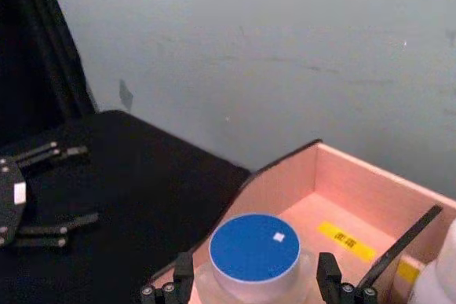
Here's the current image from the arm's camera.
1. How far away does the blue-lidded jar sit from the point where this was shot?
Around 14.9 centimeters.
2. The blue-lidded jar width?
Around 4.3 centimeters.
